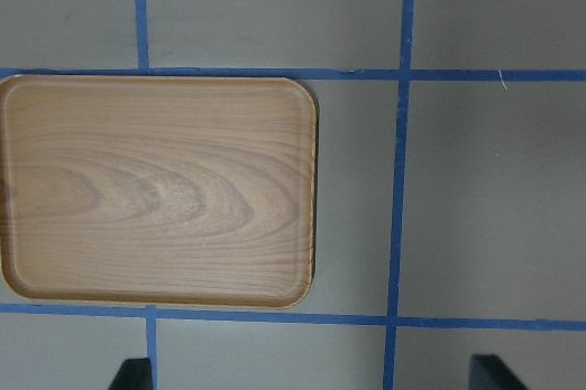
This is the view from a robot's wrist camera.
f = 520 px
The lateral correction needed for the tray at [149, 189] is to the left.
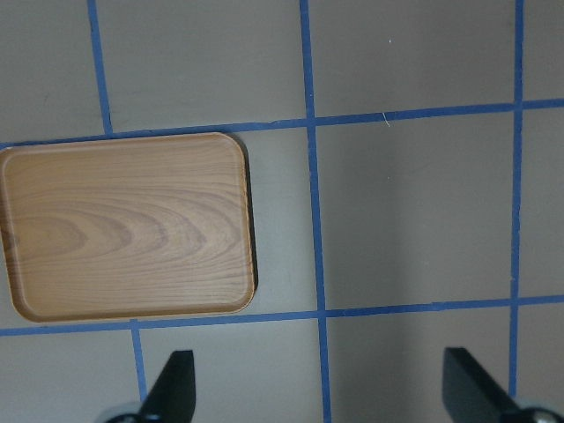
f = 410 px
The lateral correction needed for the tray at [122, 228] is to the left.
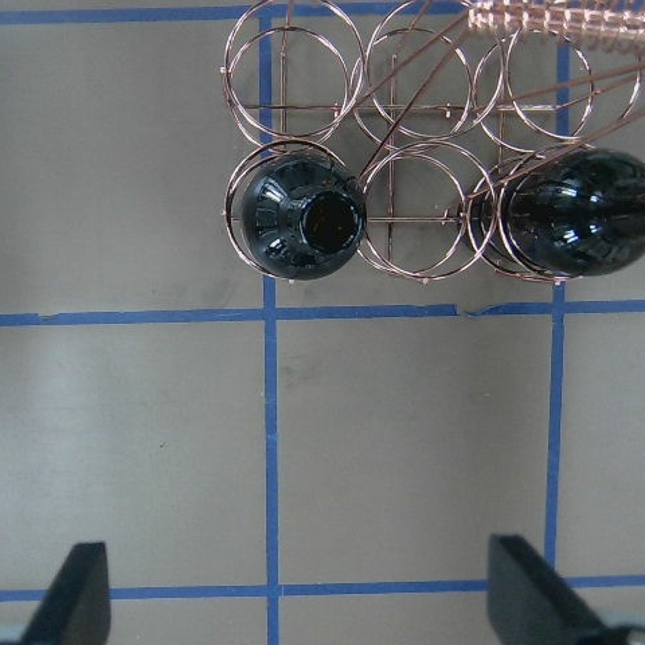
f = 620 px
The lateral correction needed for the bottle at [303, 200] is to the right.
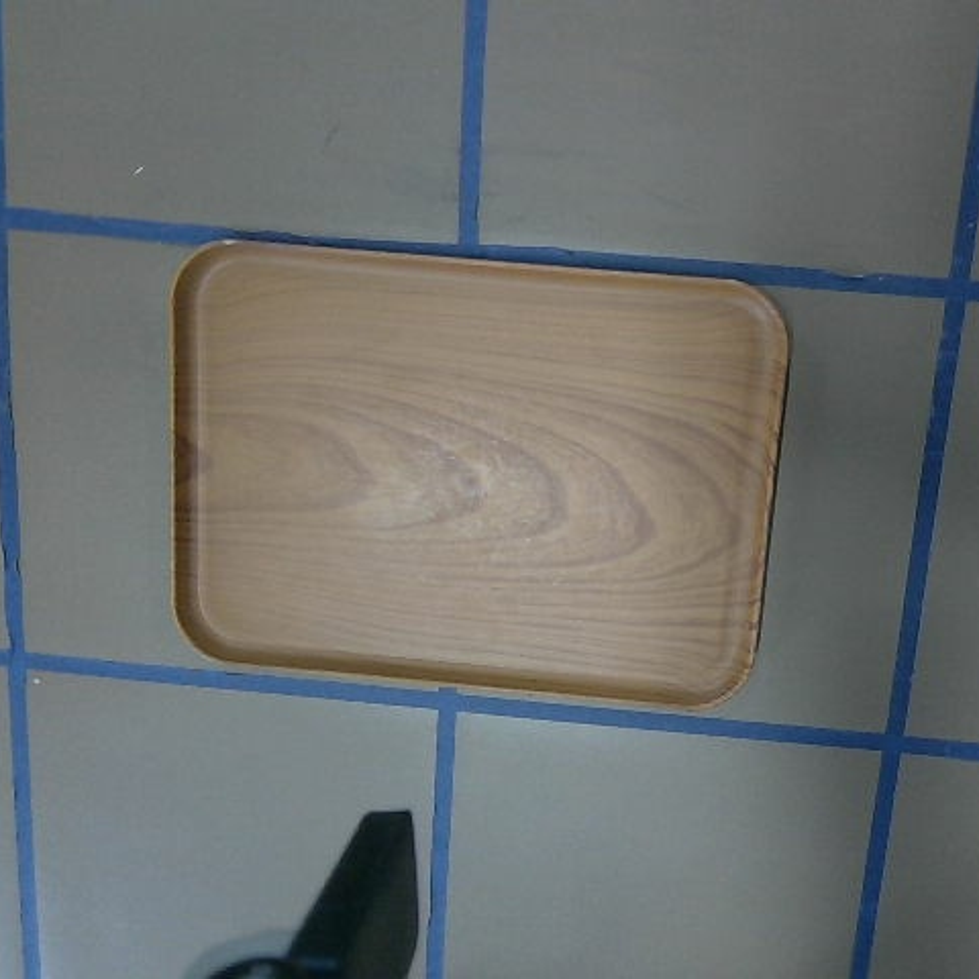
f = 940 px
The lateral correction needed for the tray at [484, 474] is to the left.
